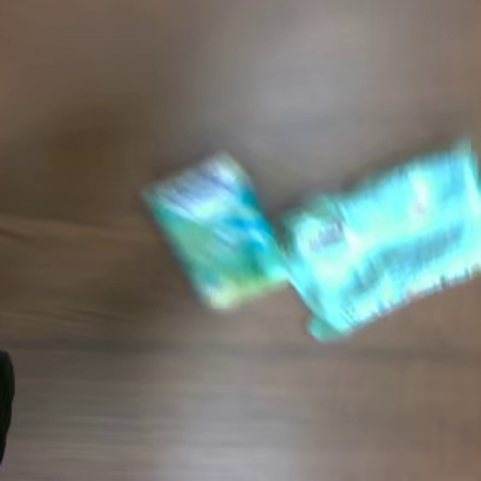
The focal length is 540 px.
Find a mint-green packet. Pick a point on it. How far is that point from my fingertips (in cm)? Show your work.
Where the fingertips would meet: pixel (255, 374), depth ≈ 9.5 cm
Mint-green packet: pixel (201, 201), depth ≈ 28.3 cm
Forward = object depth - fingertip depth = 28.3 - 9.5 = 18.8 cm
Right of the fingertips ≈ -3.0 cm
Down from the fingertips ≈ -2.5 cm
Straight-line distance = sqrt(forward^2 + right^2 + down^2) = sqrt(18.8^2 + (-3.0)^2 + (-2.5)^2) = 19.2 cm
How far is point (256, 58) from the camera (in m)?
0.31
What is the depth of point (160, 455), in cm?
32.7
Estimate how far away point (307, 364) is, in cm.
33.2
